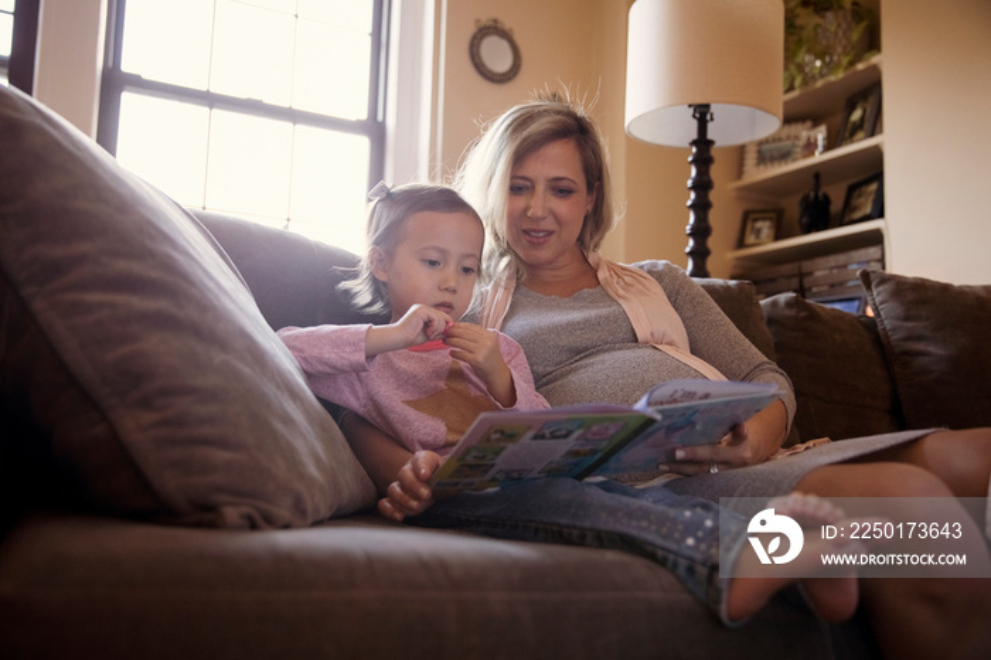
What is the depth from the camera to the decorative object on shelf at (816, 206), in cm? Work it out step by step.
Edges: (814, 172), (814, 231)
Actual span parallel to the image plane: about 27.3 cm
Span in the image = 231 - 172 = 59 px
Focal length: about 800 px
Distance = focal length * actual span / span in the image = 800 * 27.3 / 59 = 370.2 cm
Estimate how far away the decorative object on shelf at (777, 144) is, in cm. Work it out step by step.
Edges: (741, 176), (813, 122)
Actual span parallel to the image plane: about 44.1 cm
Span in the image = sqrt((813 - 741)^2 + (176 - 122)^2) = 90 px
Distance = focal length * actual span / span in the image = 800 * 44.1 / 90 = 392.0 cm
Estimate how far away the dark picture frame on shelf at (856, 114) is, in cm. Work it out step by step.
Edges: (880, 83), (838, 145)
Actual span parallel to the image plane: about 33.0 cm
Span in the image = sqrt((880 - 838)^2 + (145 - 83)^2) = 75 px
Distance = focal length * actual span / span in the image = 800 * 33.0 / 75 = 352.0 cm
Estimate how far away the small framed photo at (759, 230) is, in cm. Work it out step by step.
Edges: (739, 228), (779, 228)
Actual span parallel to the image plane: about 20.2 cm
Span in the image = 779 - 739 = 40 px
Distance = focal length * actual span / span in the image = 800 * 20.2 / 40 = 404.0 cm
